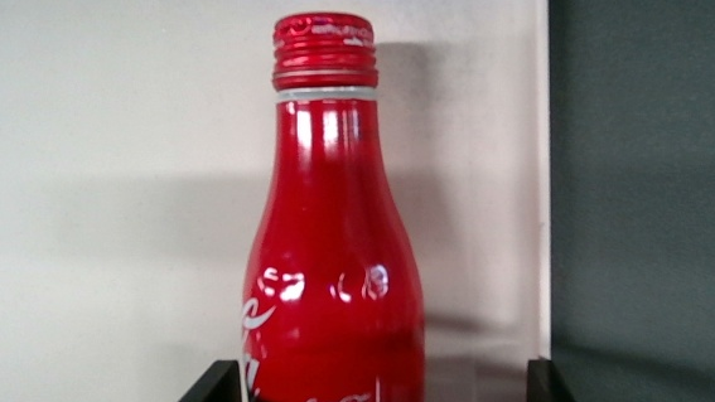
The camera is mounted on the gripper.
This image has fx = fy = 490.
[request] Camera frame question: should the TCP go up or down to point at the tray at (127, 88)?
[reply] Up.
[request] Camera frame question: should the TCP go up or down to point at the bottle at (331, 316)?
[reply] Up.
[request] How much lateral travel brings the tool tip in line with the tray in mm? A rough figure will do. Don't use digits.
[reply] Left: one hundred one millimetres.
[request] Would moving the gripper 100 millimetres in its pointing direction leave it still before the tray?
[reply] No.
